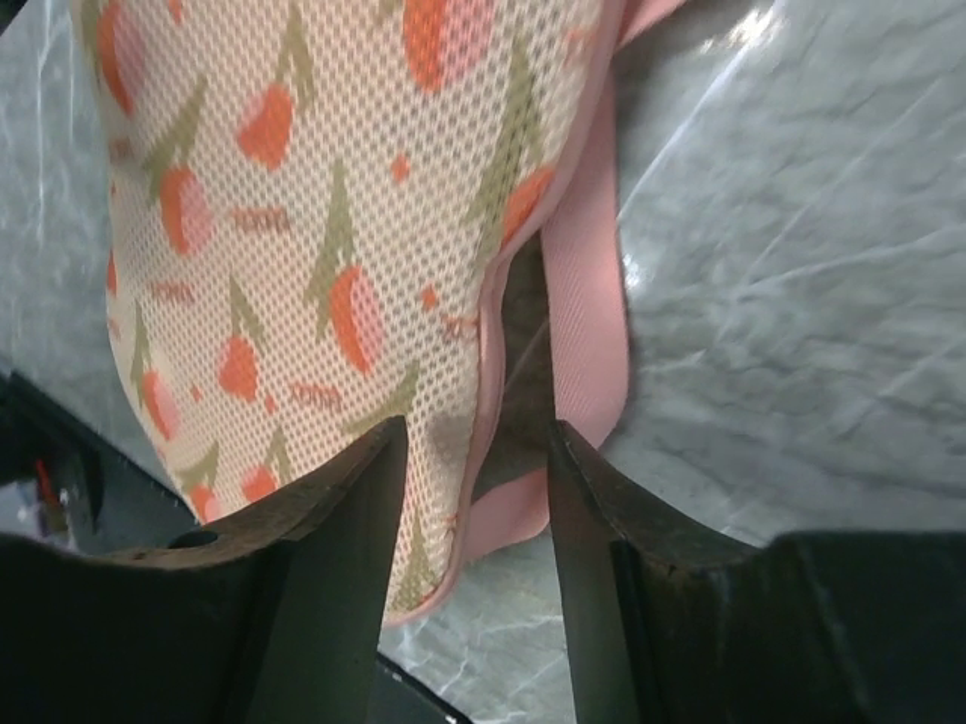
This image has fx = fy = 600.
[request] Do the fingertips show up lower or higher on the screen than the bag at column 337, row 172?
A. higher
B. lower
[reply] B
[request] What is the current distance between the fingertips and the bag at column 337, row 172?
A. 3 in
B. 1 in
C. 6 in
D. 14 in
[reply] A
